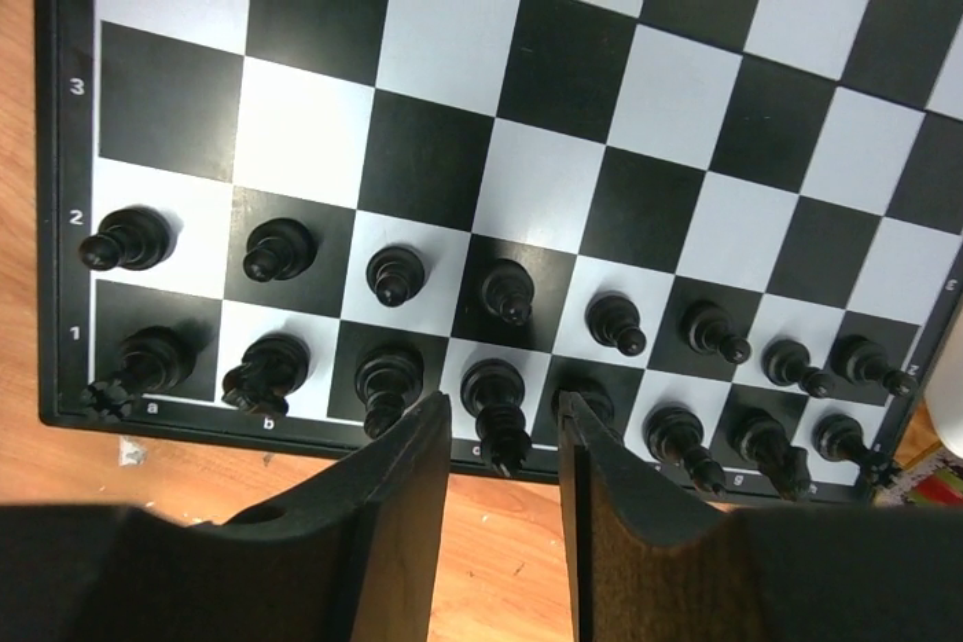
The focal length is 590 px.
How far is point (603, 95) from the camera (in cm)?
16.0
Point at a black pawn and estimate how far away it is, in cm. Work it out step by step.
Position in the image: (131, 244)
Edges: (85, 238), (172, 238)
Size in pixels = 172 - 85 = 87 px
Real size ≈ 2.1 cm
Depth = focal length × real size / size in pixels = 590 × 2.1 / 87 = 14.2 cm
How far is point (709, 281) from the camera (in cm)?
18.3
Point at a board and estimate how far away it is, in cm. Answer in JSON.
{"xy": [749, 154], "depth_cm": 17.2}
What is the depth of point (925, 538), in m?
0.032
